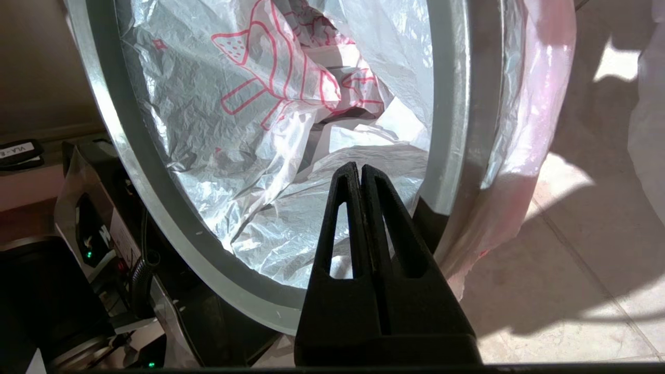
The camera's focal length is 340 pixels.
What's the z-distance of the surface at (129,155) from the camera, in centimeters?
23.5
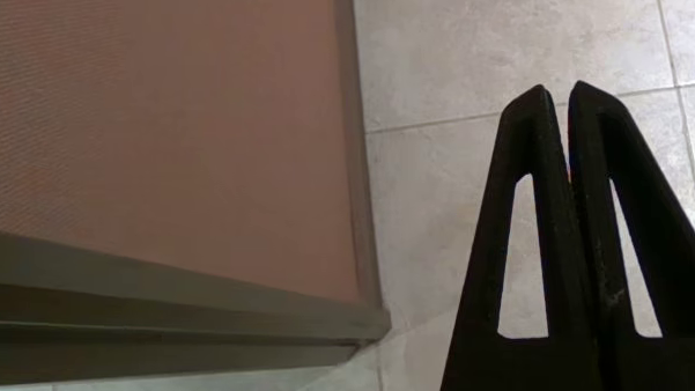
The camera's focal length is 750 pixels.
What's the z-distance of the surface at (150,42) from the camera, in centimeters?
32.7
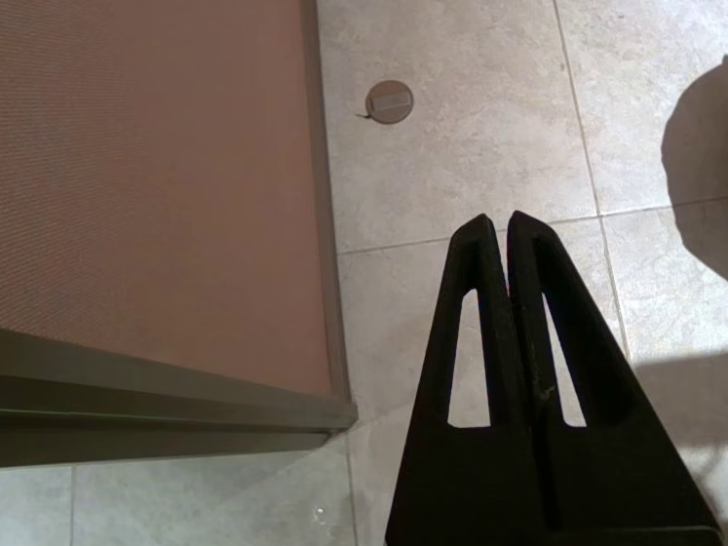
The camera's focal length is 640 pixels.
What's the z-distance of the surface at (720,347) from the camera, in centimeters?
62.7
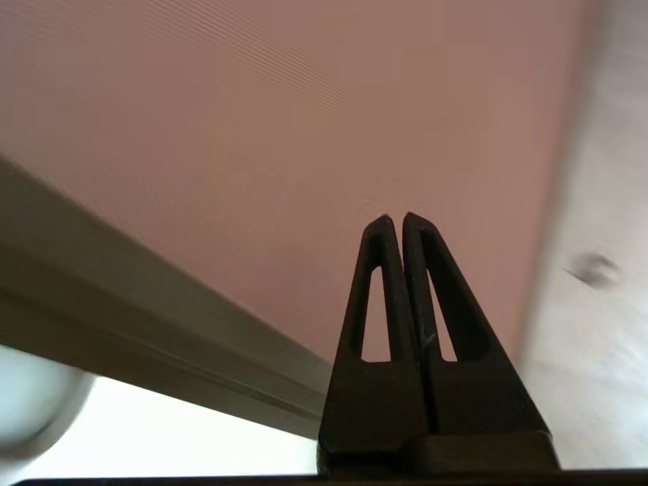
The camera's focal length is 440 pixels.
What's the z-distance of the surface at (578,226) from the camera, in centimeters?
74.1
